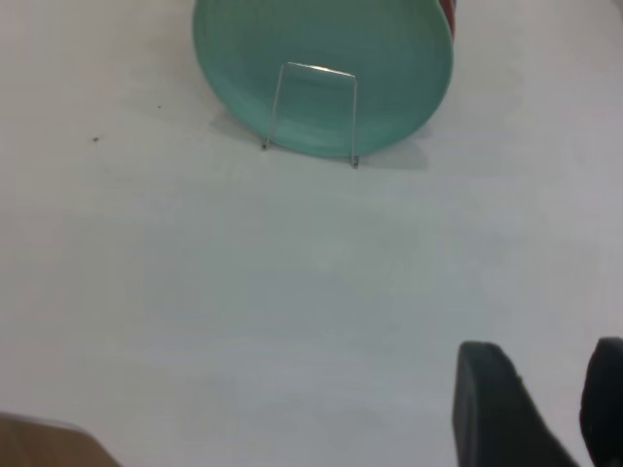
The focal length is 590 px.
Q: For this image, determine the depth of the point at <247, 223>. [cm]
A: The depth is 50.2cm.
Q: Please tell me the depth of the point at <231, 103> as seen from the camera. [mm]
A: Its depth is about 539mm.
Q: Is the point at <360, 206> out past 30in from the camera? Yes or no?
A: no
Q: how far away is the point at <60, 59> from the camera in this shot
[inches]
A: 23.2in or so.
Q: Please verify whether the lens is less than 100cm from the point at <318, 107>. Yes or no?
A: yes
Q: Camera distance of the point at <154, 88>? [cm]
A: The point at <154, 88> sits about 57.8cm away.
